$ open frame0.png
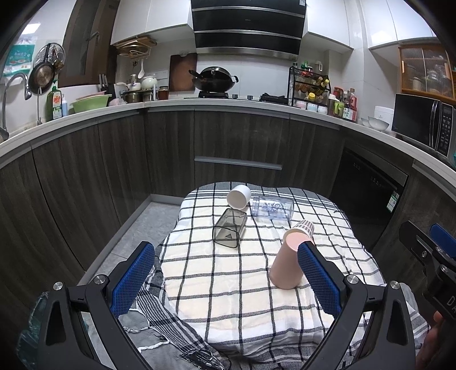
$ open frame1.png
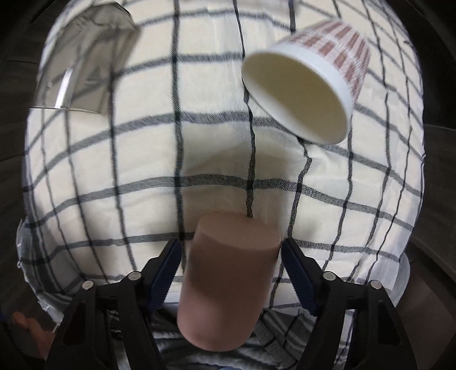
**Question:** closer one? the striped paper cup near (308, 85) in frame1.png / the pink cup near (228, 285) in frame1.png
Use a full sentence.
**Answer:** Checking the striped paper cup near (308, 85) in frame1.png against the pink cup near (228, 285) in frame1.png, the one with less depth is the striped paper cup.

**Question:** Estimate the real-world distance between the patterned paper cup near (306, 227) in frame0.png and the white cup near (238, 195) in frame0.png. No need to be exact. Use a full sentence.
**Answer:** Taking depth into account, the patterned paper cup near (306, 227) in frame0.png and the white cup near (238, 195) in frame0.png are 228 mm apart.

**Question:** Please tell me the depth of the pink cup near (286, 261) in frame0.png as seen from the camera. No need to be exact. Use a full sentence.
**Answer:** The pink cup near (286, 261) in frame0.png has a depth from the camera of 286 mm.

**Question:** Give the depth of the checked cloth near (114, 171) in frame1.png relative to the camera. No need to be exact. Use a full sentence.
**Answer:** Seen from the camera, the checked cloth near (114, 171) in frame1.png lies at a depth of 129 mm.

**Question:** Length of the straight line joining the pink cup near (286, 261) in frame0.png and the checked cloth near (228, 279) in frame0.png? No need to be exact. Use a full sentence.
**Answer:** The checked cloth near (228, 279) in frame0.png lies at a distance from the pink cup near (286, 261) in frame0.png of about 126 mm.

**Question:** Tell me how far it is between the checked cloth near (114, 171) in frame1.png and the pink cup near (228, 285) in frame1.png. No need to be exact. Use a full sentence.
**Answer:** A straight line from the checked cloth near (114, 171) in frame1.png to the pink cup near (228, 285) in frame1.png would be 130 mm long.

